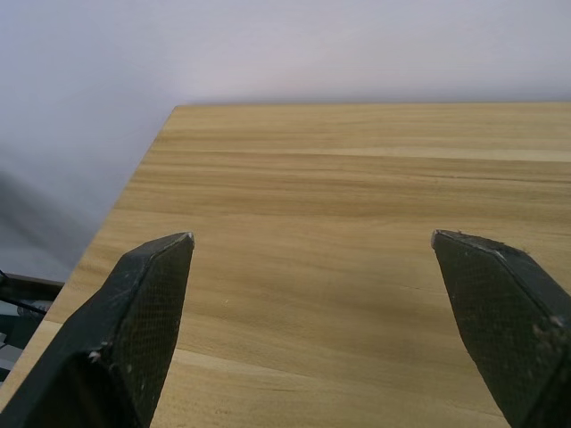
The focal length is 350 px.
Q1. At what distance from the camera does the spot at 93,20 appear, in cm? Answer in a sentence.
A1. Along the camera's viewing axis, the spot at 93,20 is 29.0 centimetres out.

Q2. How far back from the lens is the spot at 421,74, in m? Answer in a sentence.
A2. Seen from the camera, the spot at 421,74 lies at a depth of 0.257 metres.

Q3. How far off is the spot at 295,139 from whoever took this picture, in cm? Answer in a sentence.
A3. The distance from the camera to the spot at 295,139 is 26.3 centimetres.

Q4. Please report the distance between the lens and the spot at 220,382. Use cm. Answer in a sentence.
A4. From the viewpoint of this photo, the spot at 220,382 is 14.7 centimetres away.

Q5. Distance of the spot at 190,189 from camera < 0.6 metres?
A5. Yes

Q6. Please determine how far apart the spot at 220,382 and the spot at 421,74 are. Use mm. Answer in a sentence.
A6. The distance of the spot at 220,382 from the spot at 421,74 is about 242 millimetres.

